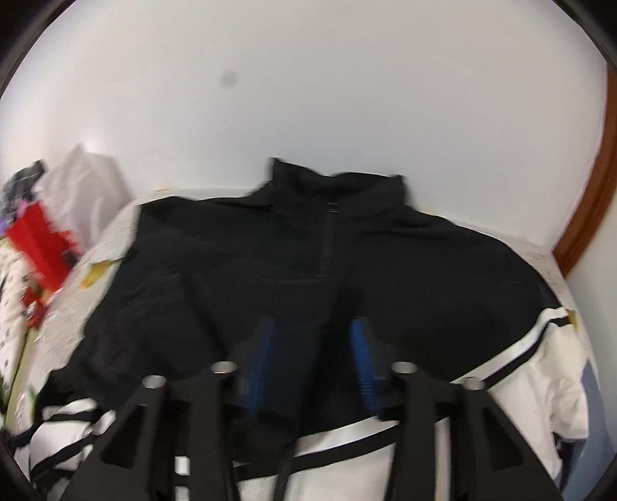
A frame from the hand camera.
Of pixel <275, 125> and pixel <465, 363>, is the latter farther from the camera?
no
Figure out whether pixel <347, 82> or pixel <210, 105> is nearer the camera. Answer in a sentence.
Checking pixel <210, 105> against pixel <347, 82>, the one with less depth is pixel <347, 82>.
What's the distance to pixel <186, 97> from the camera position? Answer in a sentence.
Relative to the camera, pixel <186, 97> sits at a depth of 251 millimetres.
